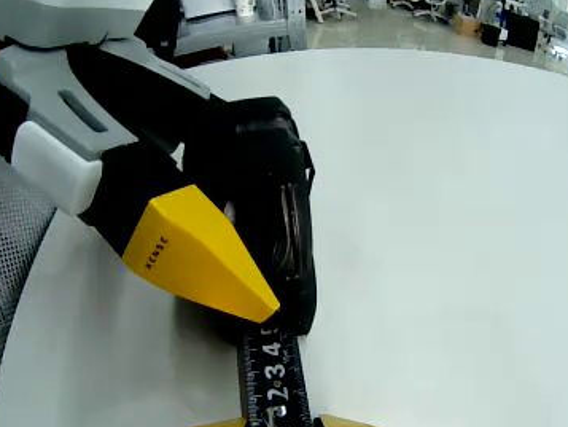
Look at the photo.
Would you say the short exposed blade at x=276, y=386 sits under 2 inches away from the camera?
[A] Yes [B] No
B
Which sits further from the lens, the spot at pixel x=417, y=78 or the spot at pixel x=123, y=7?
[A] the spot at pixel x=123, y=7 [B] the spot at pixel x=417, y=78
B
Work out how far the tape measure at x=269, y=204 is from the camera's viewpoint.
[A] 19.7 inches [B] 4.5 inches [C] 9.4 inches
B
